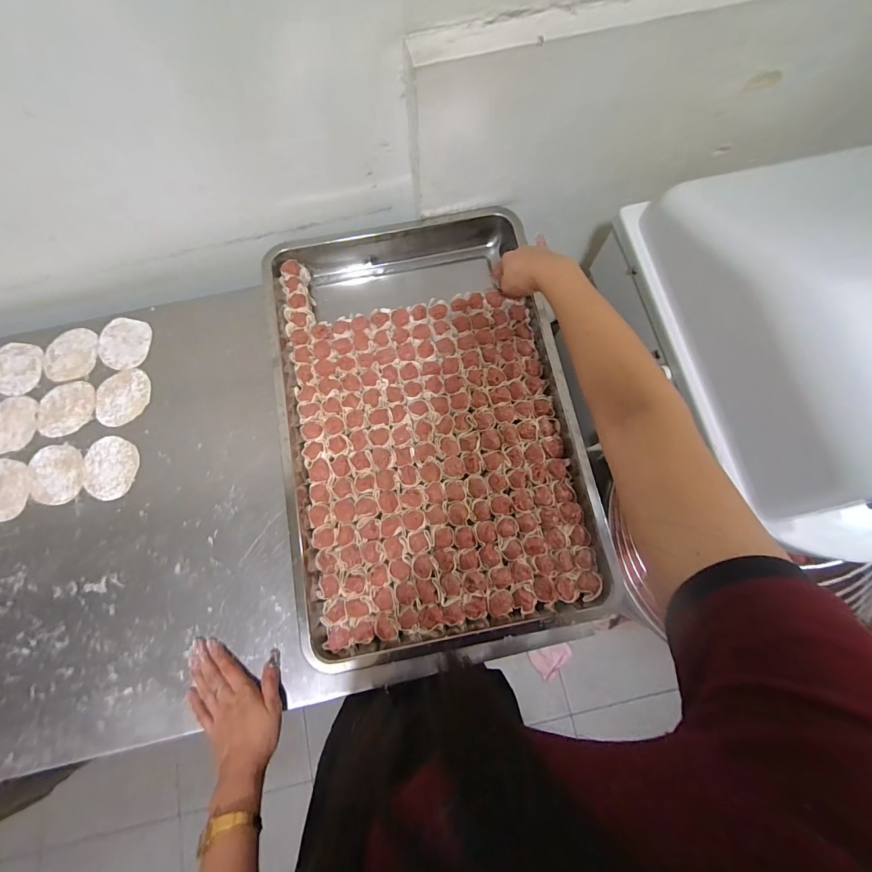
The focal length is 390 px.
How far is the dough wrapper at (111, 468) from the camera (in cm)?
55.3
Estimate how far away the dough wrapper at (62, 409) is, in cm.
57.0
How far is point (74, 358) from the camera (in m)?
0.589
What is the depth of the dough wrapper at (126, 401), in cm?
57.3
